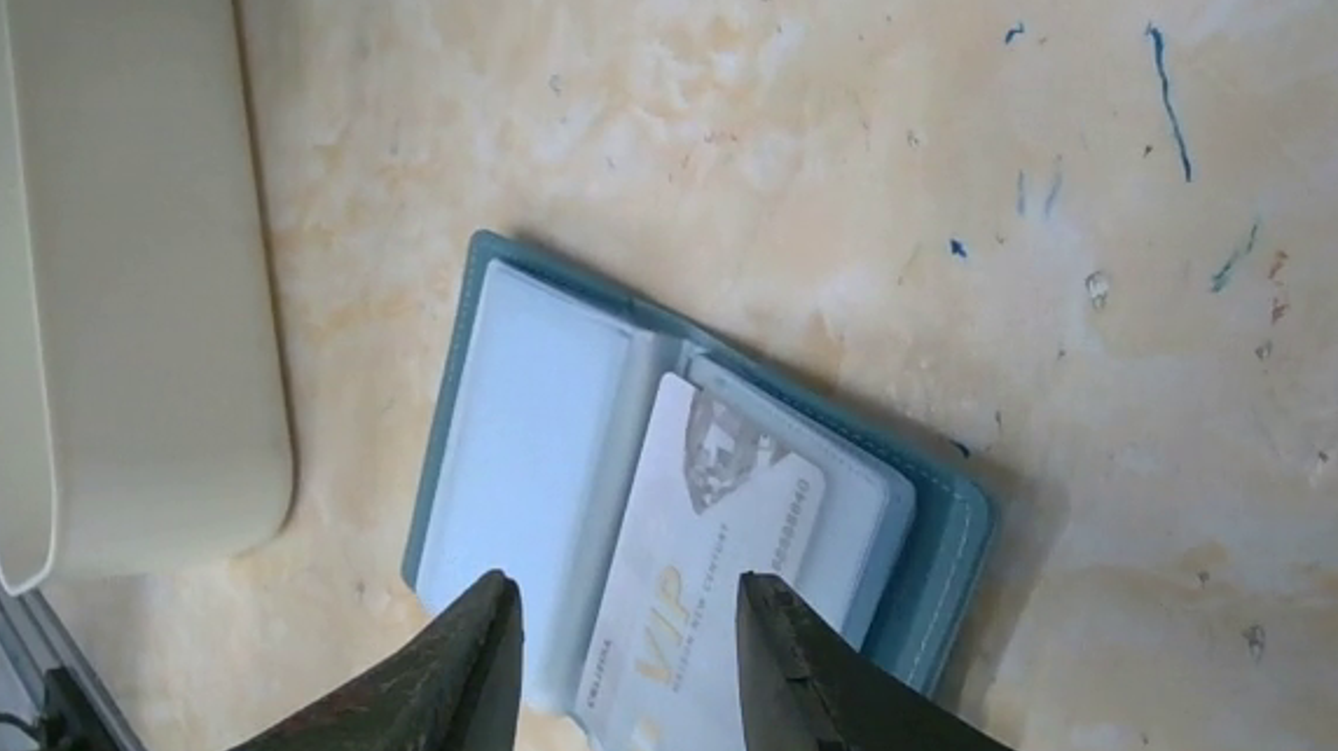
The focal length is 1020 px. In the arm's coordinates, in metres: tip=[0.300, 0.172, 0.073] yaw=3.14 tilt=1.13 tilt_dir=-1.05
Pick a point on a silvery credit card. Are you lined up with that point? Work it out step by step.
Silvery credit card: pixel (723, 497)
Spot straight below the gripper: (865, 567)
Error right in the image ≈ -0.022 m
Error up in the image ≈ 0.013 m
Image right, in the arm's axes = (cos(yaw), sin(yaw)) = (cos(3.14), sin(3.14)) = (-1.000, 0.002)
Image up, in the arm's axes = (-sin(yaw), cos(yaw)) = (-0.002, -1.000)
Move = error right × image right + error up × image up = -0.022 × (-1.000, 0.002) + 0.013 × (-0.002, -1.000) = (0.022, -0.013) m
Goal = tip + move = (0.300, 0.172) + (0.022, -0.013) = (0.322, 0.159) m
Distance to move = √(0.022² + (-0.013)²) = 0.026 m
Lined up (within 0.02 m)? 0.026 ≥ 0.02, so no
